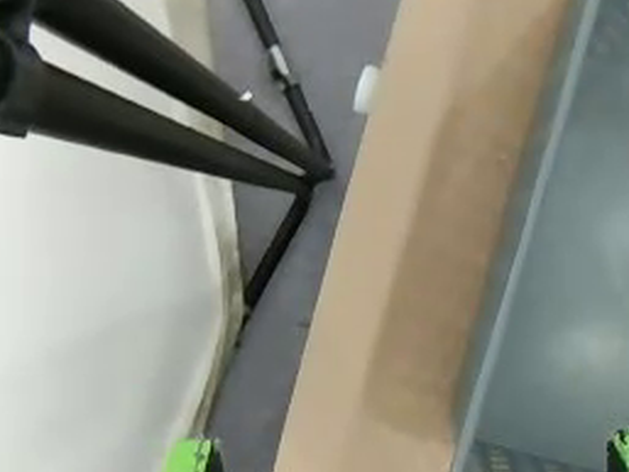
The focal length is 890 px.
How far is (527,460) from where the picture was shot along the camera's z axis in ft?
1.501

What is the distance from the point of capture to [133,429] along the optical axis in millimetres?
1078

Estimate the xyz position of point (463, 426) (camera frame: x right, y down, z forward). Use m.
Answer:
(0.062, 0.081, 0.365)

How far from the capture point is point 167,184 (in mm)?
1149

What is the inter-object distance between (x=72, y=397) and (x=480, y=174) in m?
0.524

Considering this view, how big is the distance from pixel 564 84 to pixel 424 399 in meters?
0.204

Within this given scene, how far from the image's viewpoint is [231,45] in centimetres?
137.9

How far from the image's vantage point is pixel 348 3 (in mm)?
1365

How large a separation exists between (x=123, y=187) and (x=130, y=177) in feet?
0.098

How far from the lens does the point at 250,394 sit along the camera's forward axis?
138.2 cm

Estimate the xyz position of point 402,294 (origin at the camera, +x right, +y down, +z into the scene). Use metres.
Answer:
(0.047, 0.032, 0.480)

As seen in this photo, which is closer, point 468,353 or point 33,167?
point 468,353

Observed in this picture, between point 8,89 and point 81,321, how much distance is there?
606mm

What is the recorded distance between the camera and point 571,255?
0.470 m

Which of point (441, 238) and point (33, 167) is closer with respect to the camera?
point (441, 238)

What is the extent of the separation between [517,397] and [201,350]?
31.98 inches

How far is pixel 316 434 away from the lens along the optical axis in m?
0.485

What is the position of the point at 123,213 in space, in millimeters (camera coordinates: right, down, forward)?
(-213, -24, 971)

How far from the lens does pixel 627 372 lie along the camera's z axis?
46.8 centimetres

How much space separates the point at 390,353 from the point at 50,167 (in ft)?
1.434
